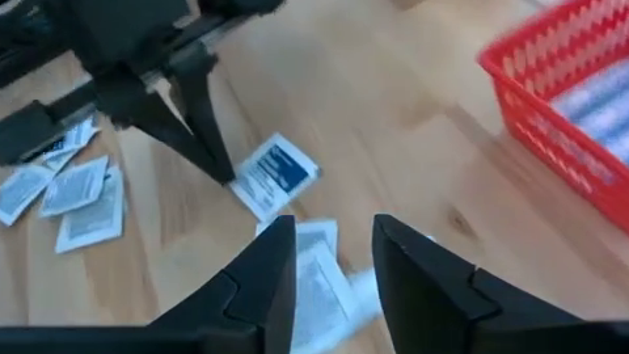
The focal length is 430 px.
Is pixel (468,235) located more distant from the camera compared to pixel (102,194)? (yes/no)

no

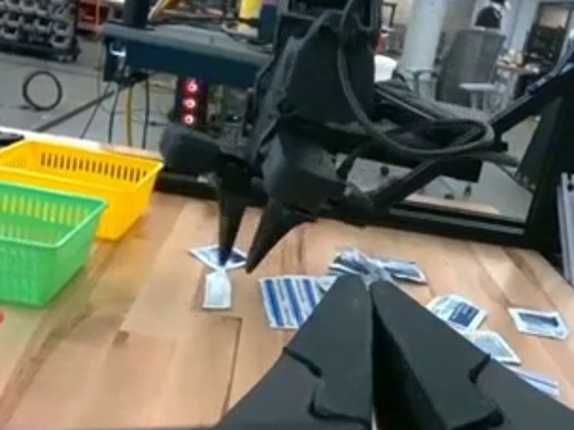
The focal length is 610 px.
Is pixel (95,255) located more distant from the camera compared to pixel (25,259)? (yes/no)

yes

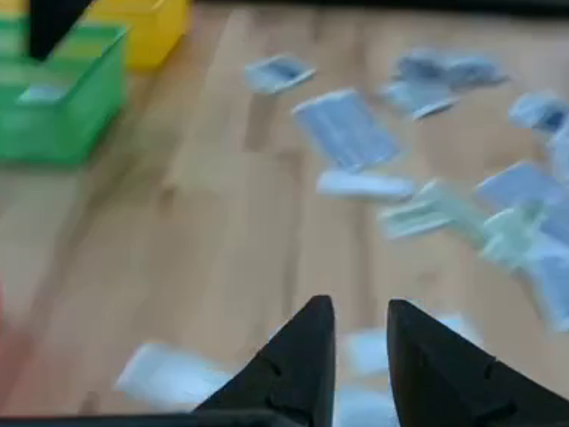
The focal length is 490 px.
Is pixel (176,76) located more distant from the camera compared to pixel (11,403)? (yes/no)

yes

